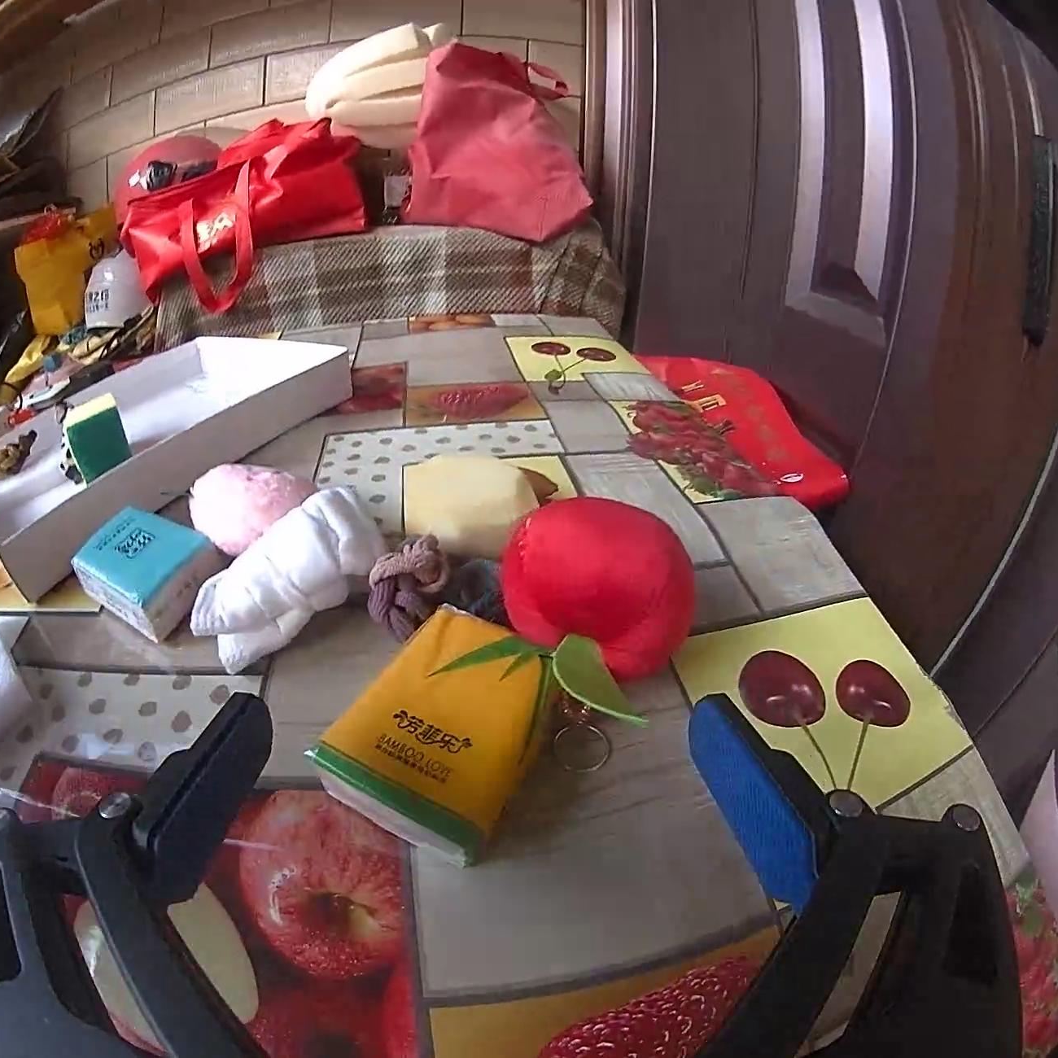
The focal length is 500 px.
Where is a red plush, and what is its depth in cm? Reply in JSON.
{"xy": [592, 567], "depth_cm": 14.5}
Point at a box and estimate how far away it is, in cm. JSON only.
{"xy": [207, 402], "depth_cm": 40.2}
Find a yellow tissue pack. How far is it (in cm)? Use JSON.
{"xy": [429, 754], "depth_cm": 13.0}
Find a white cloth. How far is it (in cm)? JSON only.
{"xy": [289, 574], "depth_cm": 17.5}
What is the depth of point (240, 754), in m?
0.090
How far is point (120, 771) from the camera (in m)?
0.139
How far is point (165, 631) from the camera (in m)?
0.189
